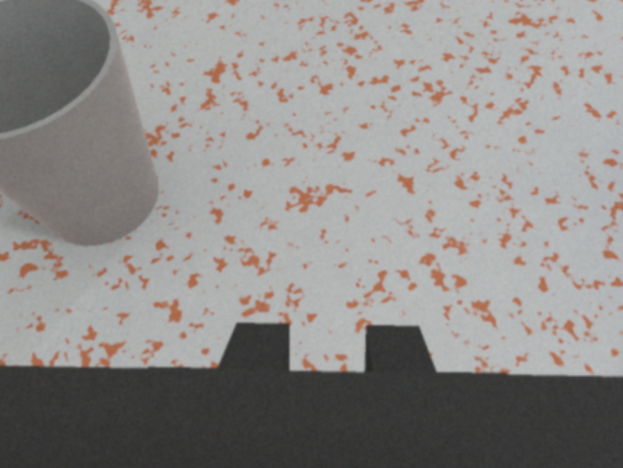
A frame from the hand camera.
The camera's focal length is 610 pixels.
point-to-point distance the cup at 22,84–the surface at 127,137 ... 2.9in
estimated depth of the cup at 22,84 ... 12.2in
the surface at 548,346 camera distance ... 10.5in
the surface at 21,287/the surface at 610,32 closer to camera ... the surface at 21,287
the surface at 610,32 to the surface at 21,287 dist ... 14.4in
